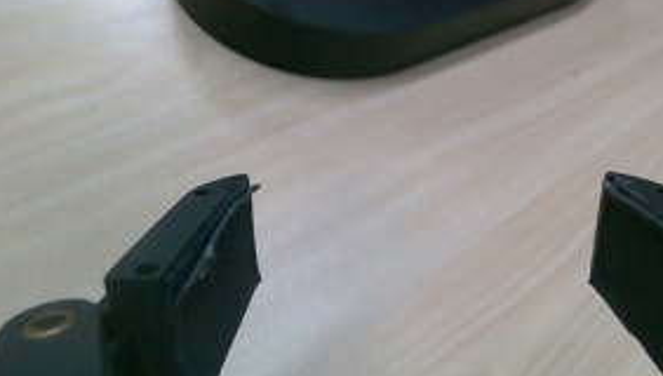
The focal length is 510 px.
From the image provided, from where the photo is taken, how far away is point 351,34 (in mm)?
208

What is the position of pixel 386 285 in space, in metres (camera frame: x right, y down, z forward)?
(0.020, 0.035, 0.181)

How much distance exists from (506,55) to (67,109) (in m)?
0.208

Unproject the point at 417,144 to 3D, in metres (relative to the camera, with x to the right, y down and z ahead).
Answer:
(0.038, -0.019, 0.219)

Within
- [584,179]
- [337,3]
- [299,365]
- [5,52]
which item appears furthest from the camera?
[337,3]

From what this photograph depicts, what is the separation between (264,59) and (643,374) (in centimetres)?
19.5

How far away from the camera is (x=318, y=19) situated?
24.9cm

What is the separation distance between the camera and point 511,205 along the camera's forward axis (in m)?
0.211

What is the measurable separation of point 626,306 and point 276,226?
0.123m

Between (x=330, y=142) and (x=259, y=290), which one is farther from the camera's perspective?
(x=330, y=142)

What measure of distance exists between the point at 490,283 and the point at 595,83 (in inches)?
5.93

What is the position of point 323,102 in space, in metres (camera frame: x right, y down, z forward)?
(-0.003, -0.037, 0.222)

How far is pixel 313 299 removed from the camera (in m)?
0.174

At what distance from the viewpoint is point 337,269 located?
7.16 inches

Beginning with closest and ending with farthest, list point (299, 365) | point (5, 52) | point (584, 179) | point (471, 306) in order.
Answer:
1. point (299, 365)
2. point (471, 306)
3. point (5, 52)
4. point (584, 179)

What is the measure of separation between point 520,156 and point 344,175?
0.281ft

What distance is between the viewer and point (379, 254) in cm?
18.7

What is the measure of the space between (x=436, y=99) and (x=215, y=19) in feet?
0.343

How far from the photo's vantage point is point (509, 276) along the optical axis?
0.632ft

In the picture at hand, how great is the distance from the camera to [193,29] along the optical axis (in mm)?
230

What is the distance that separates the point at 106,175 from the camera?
0.185 m

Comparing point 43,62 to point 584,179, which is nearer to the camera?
point 43,62

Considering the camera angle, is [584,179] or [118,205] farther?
[584,179]
